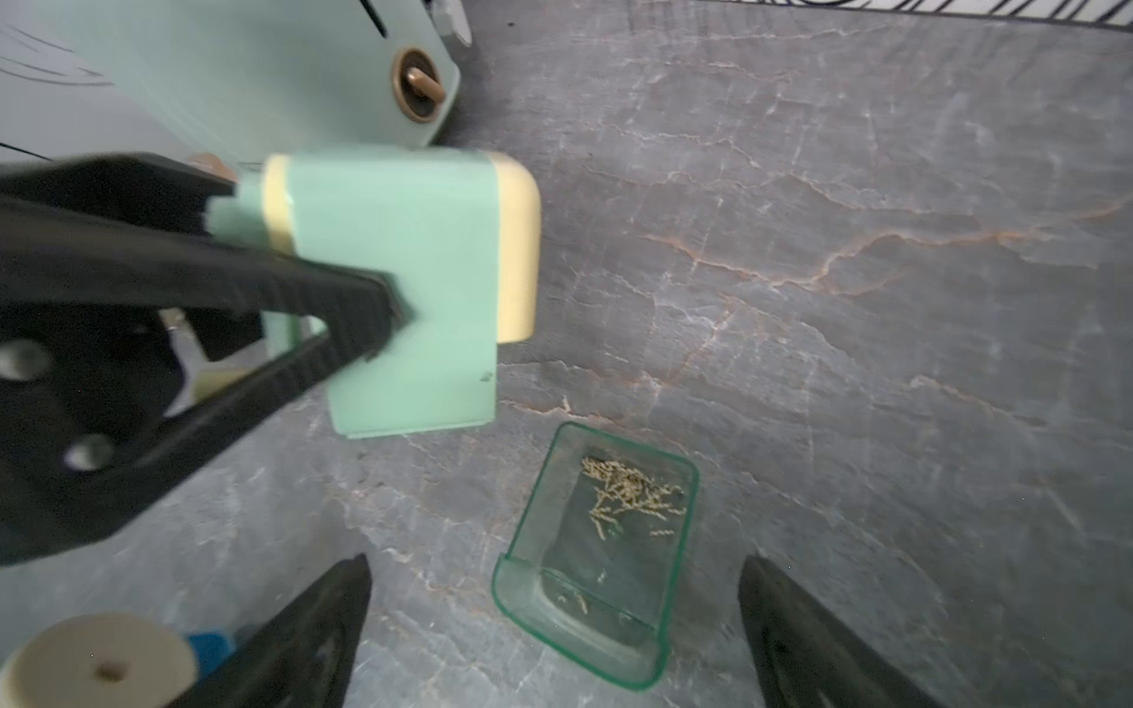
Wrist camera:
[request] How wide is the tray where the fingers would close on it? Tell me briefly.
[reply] The physical width of the tray comes out to 0.064 metres.
